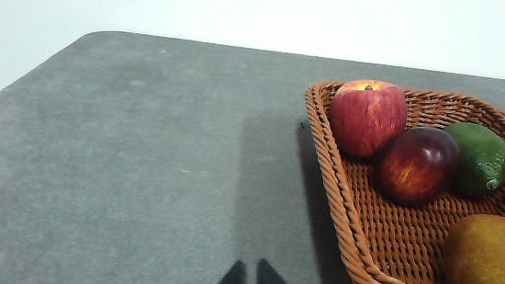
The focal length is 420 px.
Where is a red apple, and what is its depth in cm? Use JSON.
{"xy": [368, 107], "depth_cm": 36.2}
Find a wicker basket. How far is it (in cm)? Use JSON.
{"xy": [390, 243], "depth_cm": 30.5}
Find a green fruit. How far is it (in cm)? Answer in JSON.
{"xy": [485, 164], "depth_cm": 33.7}
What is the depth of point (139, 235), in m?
0.294
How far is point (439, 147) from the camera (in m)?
0.320
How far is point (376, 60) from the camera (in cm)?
72.4
